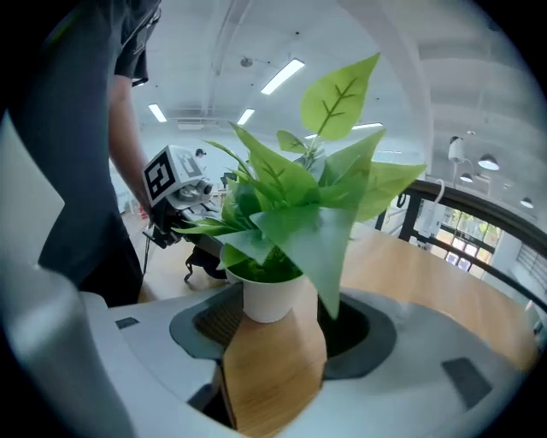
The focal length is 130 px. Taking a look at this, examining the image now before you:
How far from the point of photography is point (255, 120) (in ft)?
13.01

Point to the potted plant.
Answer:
(283, 222)

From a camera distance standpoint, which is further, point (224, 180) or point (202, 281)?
point (224, 180)

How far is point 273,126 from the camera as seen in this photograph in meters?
4.28

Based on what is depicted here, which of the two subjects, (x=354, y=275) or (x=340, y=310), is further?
(x=354, y=275)

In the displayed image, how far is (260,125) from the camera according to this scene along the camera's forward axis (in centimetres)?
411.0

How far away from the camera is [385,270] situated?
261mm

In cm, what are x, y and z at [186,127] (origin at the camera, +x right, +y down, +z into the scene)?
(-308.5, -319.3, 323.4)

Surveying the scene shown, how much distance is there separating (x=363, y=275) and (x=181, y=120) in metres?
5.41

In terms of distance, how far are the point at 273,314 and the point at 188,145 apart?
5.42 meters

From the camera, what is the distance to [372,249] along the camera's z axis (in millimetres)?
366

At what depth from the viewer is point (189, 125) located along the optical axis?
3.17m

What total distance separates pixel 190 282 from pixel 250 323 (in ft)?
0.50

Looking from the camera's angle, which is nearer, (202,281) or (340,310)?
(340,310)

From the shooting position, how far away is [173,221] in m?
0.17

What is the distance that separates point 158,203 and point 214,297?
0.17 metres

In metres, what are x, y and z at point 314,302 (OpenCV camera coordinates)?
(0.062, 0.138, 0.195)

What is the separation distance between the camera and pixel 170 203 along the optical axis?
14.8cm
